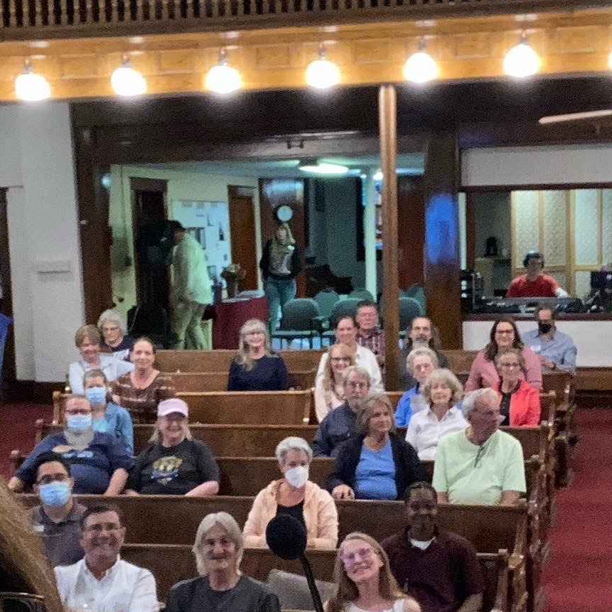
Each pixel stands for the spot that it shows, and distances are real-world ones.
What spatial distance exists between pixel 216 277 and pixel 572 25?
806cm

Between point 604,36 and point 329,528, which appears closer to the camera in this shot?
point 329,528

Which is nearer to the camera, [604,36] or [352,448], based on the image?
[352,448]

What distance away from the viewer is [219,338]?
47.3ft

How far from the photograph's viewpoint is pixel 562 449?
325 inches

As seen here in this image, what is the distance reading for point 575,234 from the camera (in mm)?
14497

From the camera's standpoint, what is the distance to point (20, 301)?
41.7ft

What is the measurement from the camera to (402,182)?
15117 mm

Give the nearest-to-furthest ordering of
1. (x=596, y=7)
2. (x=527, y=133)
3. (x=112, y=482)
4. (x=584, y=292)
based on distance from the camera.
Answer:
1. (x=112, y=482)
2. (x=596, y=7)
3. (x=527, y=133)
4. (x=584, y=292)

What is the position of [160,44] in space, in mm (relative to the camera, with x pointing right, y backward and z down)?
(-1171, -9548, -2101)

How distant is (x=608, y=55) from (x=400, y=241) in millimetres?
6366

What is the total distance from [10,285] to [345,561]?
9.42m

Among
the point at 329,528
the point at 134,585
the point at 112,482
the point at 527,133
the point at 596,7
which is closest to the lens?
the point at 134,585

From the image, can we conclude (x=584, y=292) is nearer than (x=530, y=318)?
No

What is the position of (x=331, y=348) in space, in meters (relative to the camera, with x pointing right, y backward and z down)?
(0.17, -7.61, 0.28)

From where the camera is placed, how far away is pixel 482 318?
1156 cm

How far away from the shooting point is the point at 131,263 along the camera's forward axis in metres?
13.5

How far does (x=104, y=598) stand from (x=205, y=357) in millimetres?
5464

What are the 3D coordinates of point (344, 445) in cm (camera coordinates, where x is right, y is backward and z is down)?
(20, -603, 73)

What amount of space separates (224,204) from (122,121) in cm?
477

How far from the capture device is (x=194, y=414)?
8.12 meters

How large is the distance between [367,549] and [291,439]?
4.79ft

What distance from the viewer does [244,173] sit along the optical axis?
671 inches
